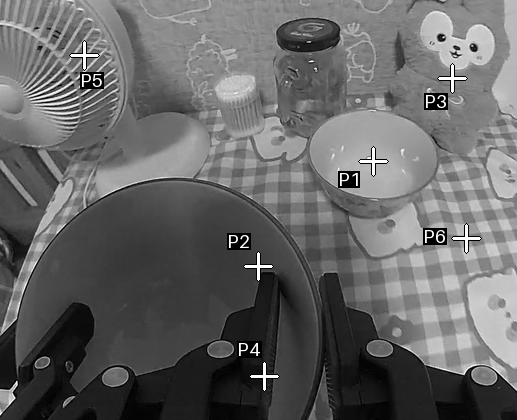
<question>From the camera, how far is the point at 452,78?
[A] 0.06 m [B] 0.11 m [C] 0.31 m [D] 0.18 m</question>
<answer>C</answer>
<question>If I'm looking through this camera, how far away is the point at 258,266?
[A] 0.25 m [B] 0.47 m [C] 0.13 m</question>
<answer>C</answer>
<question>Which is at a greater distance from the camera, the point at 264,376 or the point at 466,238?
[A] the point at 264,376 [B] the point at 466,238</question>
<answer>B</answer>
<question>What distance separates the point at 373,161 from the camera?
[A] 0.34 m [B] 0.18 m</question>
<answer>A</answer>
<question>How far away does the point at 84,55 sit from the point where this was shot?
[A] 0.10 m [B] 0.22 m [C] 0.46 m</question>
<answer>B</answer>
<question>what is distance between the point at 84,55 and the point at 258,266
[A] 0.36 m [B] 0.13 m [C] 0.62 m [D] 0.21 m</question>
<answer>D</answer>
